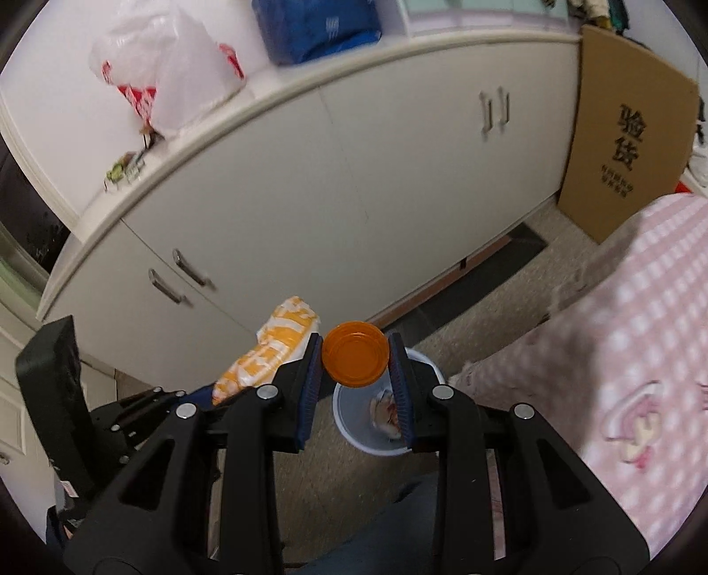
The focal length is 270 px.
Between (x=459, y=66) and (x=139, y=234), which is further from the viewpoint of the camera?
(x=459, y=66)

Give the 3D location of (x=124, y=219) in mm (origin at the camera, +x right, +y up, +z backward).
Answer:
(-375, 86, -317)

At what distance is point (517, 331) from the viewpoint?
754 mm

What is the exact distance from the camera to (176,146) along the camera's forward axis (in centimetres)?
33.9

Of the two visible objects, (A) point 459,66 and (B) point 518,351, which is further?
(A) point 459,66

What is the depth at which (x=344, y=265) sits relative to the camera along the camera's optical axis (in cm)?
63.9

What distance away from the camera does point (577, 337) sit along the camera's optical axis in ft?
0.432

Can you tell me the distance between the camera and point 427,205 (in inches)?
24.58

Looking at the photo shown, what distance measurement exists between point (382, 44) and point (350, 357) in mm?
547

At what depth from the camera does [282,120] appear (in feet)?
1.159

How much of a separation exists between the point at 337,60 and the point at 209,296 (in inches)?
20.17

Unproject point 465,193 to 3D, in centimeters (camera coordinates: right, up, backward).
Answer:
(28.8, 20.7, -65.8)

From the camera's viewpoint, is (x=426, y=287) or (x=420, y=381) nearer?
(x=420, y=381)

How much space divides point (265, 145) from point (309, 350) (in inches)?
14.42

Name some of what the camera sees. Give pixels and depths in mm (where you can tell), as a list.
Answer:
- pink checked cover [620,335]
- counter [275,102]: 328 mm
- speckled floor [490,313]: 819 mm
- pale blue bin [354,424]
- blue package [319,26]
- white plastic bag [168,66]

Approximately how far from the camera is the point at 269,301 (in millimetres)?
605

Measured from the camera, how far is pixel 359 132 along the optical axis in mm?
424

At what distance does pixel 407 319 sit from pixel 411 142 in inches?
23.39
